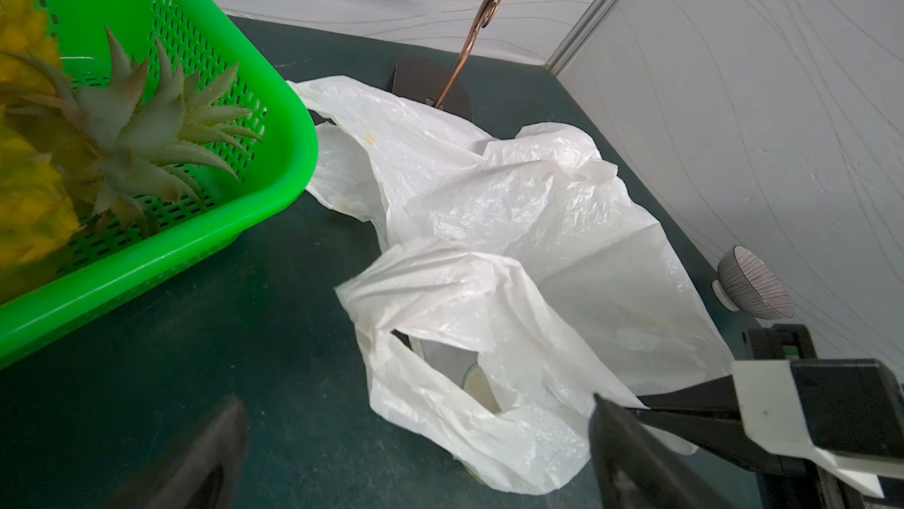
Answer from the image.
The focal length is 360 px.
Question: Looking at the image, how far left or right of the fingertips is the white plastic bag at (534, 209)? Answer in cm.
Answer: right by 10.4

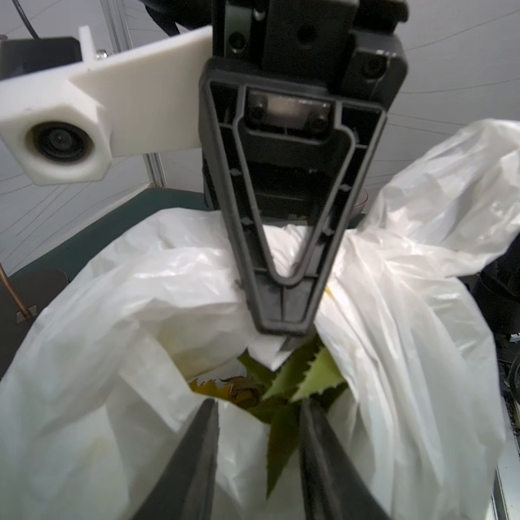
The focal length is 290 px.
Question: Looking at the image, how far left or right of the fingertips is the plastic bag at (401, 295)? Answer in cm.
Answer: right by 4.4

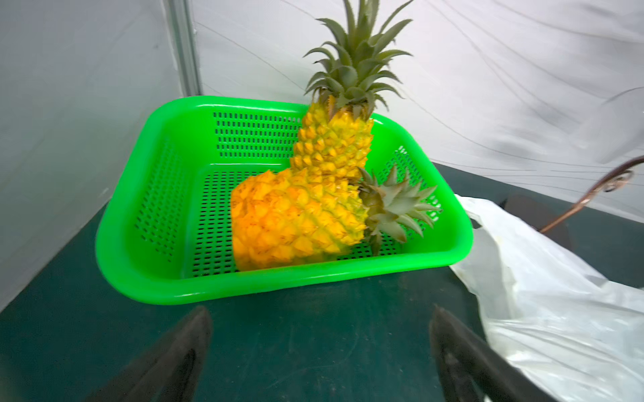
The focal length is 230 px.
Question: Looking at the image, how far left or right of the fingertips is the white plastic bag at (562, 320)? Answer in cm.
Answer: right by 25.3

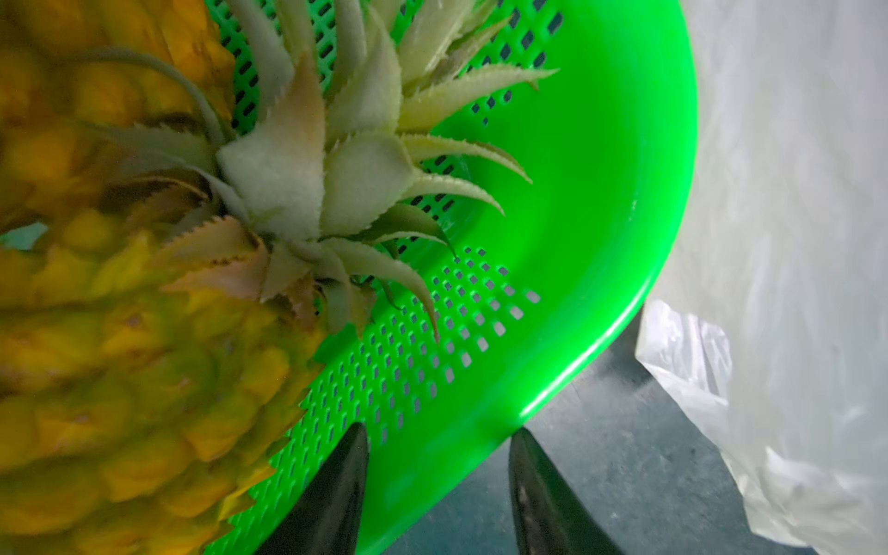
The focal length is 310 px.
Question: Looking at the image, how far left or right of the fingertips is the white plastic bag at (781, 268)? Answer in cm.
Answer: right by 20.6

